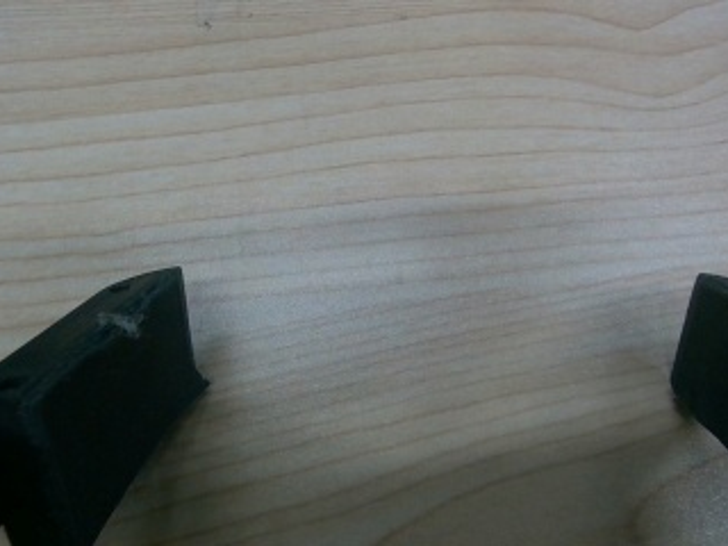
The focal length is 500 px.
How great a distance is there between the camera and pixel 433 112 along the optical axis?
126 mm

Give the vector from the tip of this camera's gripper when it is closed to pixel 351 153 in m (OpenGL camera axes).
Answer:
(-0.018, 0.037, -0.009)

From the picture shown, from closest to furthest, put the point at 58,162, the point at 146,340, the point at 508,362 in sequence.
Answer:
the point at 146,340 → the point at 508,362 → the point at 58,162

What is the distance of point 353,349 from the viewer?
0.332ft

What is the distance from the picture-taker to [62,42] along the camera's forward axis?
139mm

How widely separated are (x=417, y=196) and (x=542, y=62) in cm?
5.6

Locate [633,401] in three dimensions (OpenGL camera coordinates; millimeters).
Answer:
(53, -25, -93)

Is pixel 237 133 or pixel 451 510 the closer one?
pixel 451 510

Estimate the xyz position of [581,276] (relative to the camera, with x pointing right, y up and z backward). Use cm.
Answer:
(4.7, -0.1, -10.5)

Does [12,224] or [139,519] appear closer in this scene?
[139,519]

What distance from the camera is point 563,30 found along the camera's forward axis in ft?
0.448

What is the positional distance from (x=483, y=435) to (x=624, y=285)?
4.5cm

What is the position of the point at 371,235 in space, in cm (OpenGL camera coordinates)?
(0.2, 0.8, -11.2)

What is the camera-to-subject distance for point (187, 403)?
0.304 feet

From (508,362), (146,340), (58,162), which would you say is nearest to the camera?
(146,340)

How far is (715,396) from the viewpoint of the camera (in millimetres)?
75

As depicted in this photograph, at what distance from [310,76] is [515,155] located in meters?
0.058

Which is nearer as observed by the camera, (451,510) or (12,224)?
(451,510)

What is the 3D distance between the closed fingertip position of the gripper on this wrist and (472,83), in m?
0.062

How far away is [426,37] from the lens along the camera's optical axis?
13.7 centimetres

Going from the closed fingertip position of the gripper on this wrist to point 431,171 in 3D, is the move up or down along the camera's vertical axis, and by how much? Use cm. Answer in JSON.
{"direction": "up", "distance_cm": 3.2}

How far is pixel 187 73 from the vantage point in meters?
0.134

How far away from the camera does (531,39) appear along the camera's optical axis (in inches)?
5.33

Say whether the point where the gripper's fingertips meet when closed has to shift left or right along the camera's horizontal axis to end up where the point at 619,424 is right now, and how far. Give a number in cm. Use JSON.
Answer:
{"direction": "right", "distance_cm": 3.4}

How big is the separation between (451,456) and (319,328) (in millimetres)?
36

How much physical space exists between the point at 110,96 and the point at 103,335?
9.0 cm
